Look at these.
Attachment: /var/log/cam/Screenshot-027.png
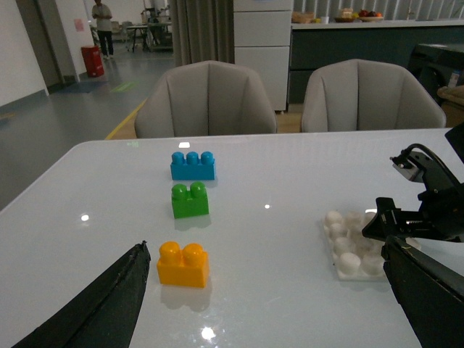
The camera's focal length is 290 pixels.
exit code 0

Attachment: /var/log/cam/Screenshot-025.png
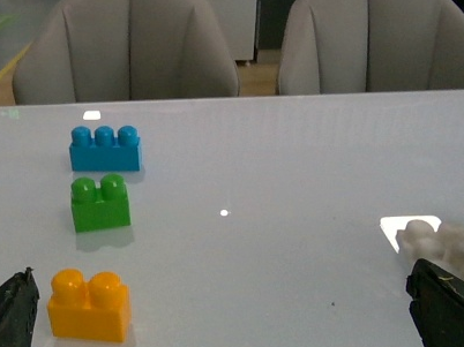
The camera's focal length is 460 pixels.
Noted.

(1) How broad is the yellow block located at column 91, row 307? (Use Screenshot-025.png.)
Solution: A grasp on the yellow block located at column 91, row 307 requires a jaw opening of about 6.9 cm.
